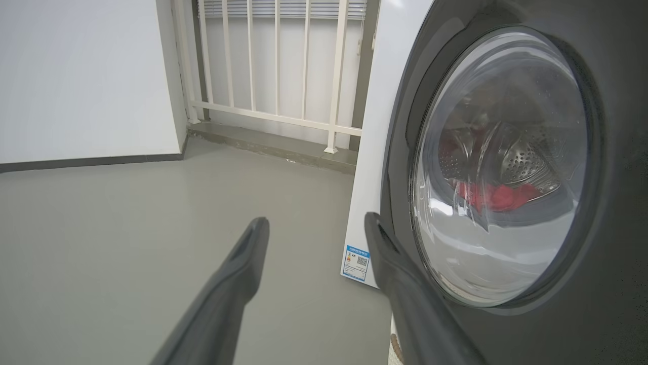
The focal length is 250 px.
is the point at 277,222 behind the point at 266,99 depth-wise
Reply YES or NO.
NO
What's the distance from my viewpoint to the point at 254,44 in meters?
1.27 meters
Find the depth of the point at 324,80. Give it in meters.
1.22 meters
